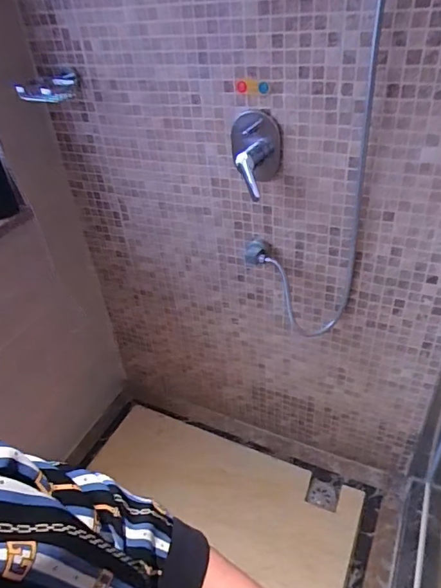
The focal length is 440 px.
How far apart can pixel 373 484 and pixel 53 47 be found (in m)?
1.474

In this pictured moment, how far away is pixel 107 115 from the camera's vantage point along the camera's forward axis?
1.012m

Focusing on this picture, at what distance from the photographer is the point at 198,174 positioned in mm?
1070

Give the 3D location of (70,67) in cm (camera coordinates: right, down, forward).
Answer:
(-32.6, -49.3, 94.8)

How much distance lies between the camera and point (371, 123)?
0.847 metres

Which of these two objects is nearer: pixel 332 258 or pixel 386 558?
pixel 332 258

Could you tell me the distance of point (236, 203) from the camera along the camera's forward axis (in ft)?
3.546

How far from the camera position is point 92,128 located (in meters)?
1.051

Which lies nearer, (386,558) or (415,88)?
(415,88)

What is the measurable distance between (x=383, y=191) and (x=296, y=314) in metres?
0.423

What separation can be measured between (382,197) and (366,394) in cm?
60.4

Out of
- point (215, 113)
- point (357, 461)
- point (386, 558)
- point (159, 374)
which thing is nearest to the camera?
point (215, 113)

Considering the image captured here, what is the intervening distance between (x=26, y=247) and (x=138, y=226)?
0.984 feet

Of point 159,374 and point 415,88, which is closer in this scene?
point 415,88

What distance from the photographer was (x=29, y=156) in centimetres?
99.4

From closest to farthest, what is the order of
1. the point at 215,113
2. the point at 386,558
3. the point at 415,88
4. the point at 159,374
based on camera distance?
the point at 415,88 < the point at 215,113 < the point at 386,558 < the point at 159,374

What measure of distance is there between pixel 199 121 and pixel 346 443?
108.0cm

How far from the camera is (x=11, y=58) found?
3.157 feet

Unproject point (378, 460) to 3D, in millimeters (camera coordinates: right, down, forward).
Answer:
(506, 533, 1391)

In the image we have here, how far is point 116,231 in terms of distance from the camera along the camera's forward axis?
126.5cm

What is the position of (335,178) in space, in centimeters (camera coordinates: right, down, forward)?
(25.1, -25.2, 95.1)

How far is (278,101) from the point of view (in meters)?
0.896

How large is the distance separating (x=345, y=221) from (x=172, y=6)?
0.560m
